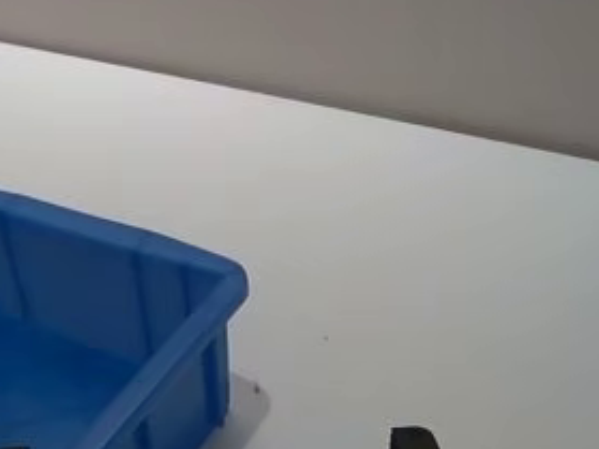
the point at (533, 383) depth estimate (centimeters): 39
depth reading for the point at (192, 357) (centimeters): 30
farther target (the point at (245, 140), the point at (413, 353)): point at (245, 140)
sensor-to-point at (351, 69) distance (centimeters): 59
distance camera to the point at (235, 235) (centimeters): 48
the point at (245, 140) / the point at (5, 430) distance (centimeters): 27
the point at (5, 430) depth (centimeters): 35
